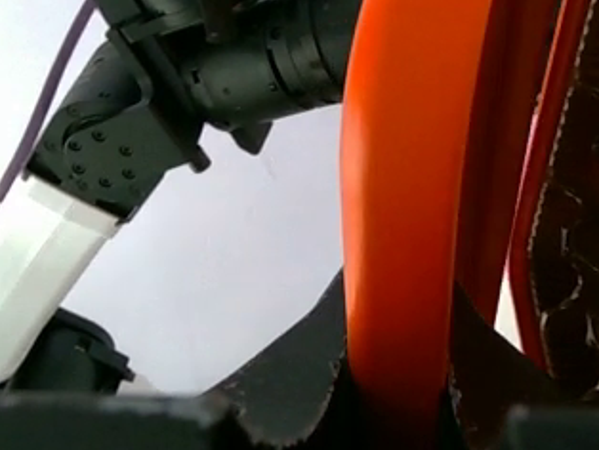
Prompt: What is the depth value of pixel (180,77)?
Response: 13.8 inches

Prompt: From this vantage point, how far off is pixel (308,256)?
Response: 35.1 inches

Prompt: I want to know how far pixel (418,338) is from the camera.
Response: 3.2 inches

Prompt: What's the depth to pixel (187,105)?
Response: 14.1 inches

